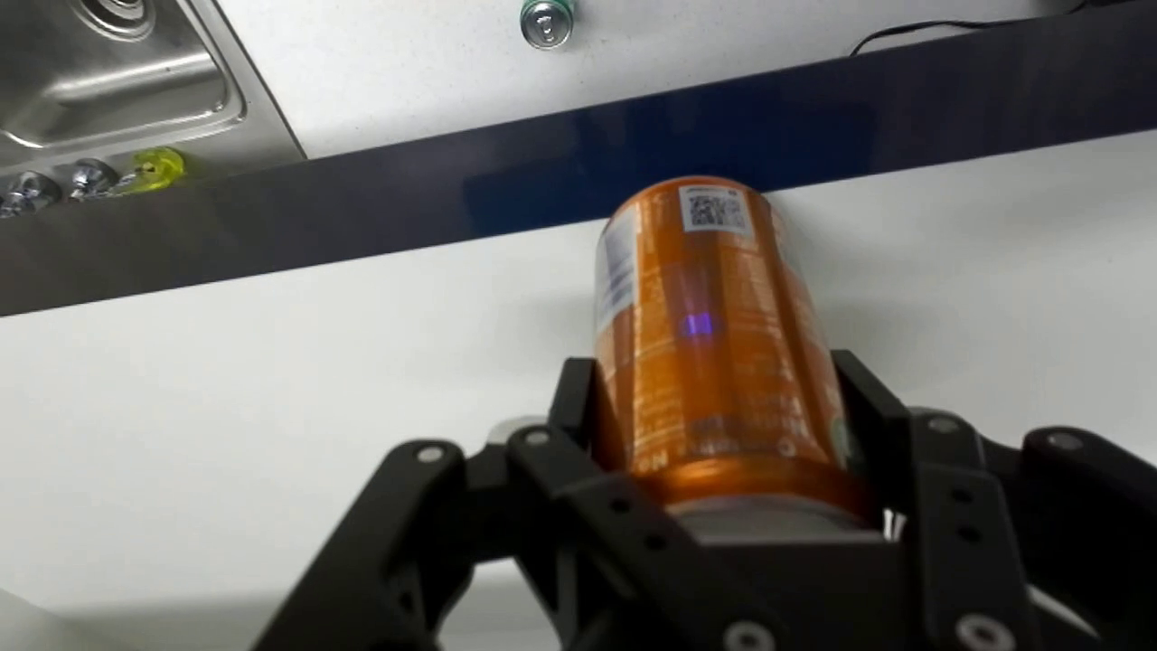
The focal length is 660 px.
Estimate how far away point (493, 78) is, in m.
0.850
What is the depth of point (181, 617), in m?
0.421
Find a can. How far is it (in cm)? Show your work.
Location: (710, 297)
Edges: (595, 353), (825, 347)
Span in pixels = √((825 - 595)² + (353 - 347)²) = 230 px
True span ≈ 5.2 cm
Distance = focal length × true span / span in pixels = 660 × 5.2 / 230 = 14.9 cm
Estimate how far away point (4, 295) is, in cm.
24.1
